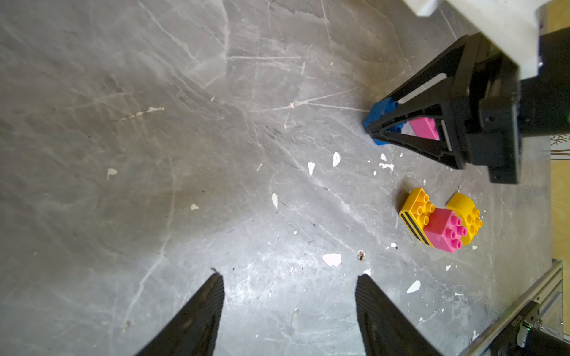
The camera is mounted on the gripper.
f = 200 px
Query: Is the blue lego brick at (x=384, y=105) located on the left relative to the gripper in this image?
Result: No
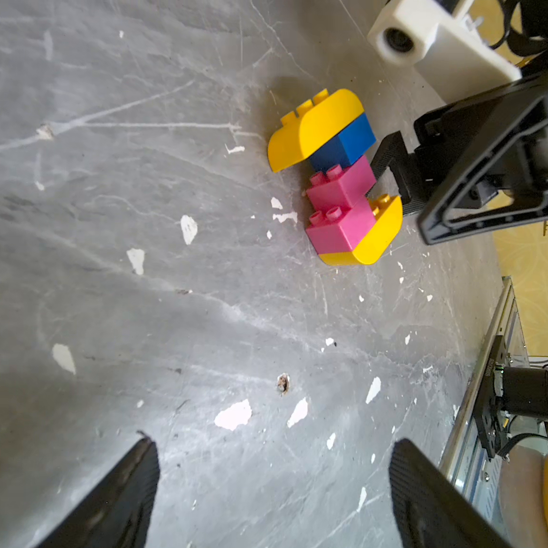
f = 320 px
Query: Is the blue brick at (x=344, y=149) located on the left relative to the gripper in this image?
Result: No
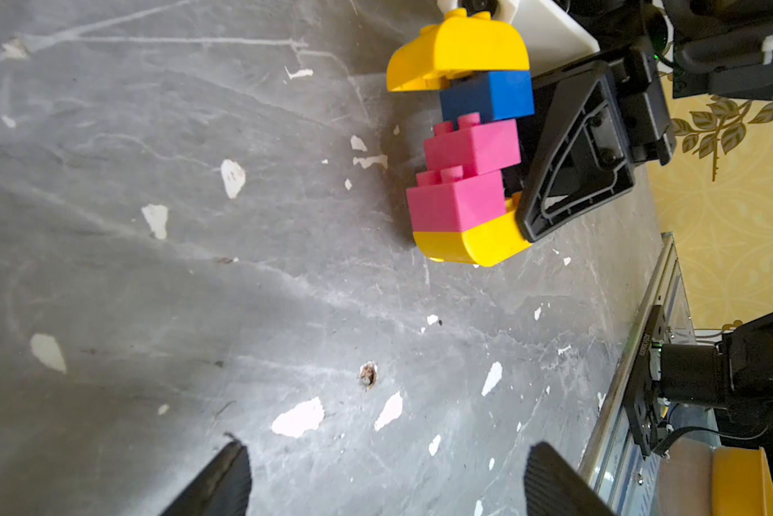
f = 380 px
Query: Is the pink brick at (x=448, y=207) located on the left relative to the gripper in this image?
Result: No
